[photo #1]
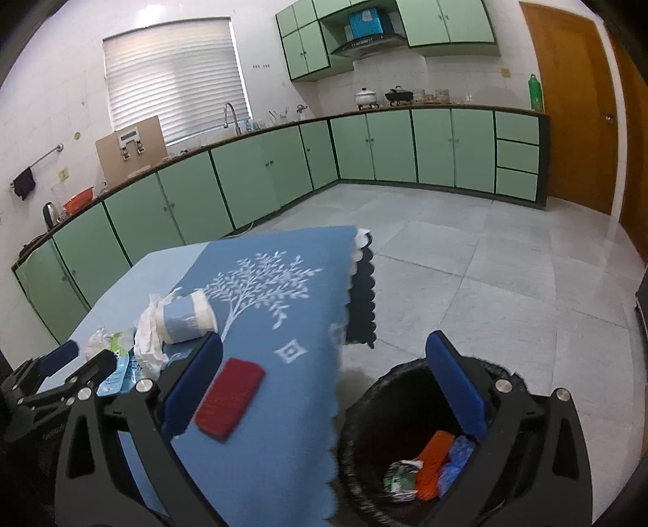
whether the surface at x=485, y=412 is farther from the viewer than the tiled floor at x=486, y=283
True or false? false
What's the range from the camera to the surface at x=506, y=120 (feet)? approx. 4.0 ft
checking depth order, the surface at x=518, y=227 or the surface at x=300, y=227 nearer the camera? the surface at x=518, y=227
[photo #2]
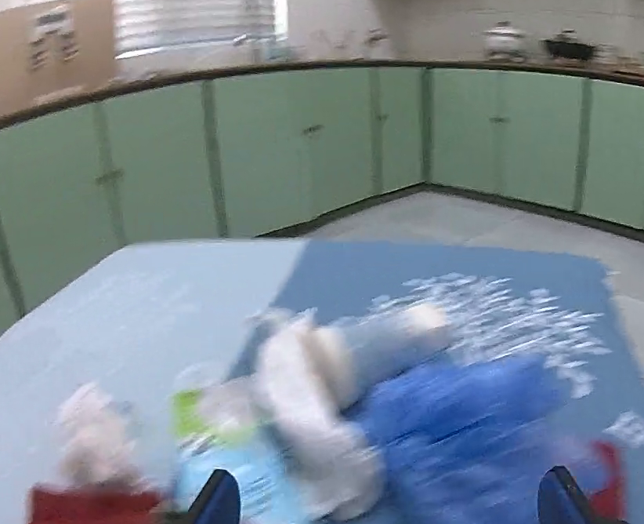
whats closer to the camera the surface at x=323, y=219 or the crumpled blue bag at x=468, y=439 the crumpled blue bag at x=468, y=439
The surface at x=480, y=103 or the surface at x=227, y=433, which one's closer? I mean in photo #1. the surface at x=227, y=433
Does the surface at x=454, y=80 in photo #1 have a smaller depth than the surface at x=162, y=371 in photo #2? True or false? false
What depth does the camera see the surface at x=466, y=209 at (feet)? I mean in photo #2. approx. 7.8 ft
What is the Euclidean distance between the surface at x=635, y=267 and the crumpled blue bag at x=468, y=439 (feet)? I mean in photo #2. approx. 6.1 ft
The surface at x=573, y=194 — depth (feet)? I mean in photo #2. approx. 6.9 ft
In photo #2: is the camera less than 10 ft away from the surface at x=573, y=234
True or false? true
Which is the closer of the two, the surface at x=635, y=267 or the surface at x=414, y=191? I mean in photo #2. the surface at x=635, y=267
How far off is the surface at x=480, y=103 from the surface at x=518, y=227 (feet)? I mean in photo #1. approx. 4.3 ft
